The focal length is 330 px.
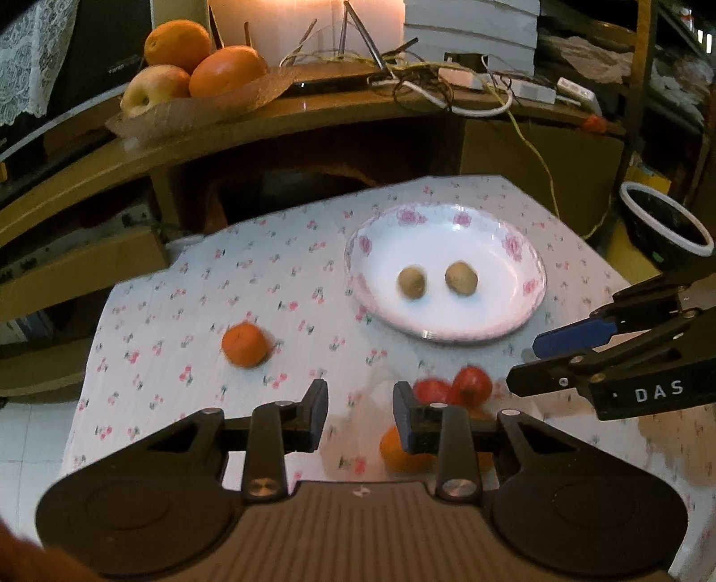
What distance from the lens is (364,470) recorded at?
0.194 metres

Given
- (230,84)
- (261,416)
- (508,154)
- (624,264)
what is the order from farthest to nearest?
(624,264)
(508,154)
(230,84)
(261,416)

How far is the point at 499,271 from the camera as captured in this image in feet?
0.986

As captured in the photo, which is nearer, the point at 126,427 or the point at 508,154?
the point at 126,427

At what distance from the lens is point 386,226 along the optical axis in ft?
1.080

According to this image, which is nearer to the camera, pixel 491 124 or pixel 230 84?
pixel 230 84

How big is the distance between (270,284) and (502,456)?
0.886 feet

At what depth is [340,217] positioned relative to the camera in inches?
15.12

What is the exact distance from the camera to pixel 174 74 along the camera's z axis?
0.242 meters

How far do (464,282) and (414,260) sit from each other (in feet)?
0.203

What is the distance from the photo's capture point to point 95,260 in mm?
297

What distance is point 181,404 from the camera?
22.3 cm

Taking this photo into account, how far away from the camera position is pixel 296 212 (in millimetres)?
396

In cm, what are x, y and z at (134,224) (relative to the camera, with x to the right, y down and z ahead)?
(-27.7, -10.5, 33.0)

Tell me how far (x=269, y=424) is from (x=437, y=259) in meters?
0.262

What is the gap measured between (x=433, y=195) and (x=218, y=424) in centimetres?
38.8

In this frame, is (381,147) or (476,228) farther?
(381,147)

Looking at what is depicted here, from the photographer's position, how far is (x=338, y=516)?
0.050 metres

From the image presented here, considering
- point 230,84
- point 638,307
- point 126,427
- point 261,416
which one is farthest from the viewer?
point 230,84

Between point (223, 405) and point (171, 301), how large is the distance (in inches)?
5.63

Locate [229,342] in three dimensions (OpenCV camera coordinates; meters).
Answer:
(-0.098, 0.024, 0.234)

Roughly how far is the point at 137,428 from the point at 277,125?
31.8 centimetres

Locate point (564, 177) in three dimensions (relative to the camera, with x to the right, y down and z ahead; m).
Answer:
(0.370, -0.242, 0.489)
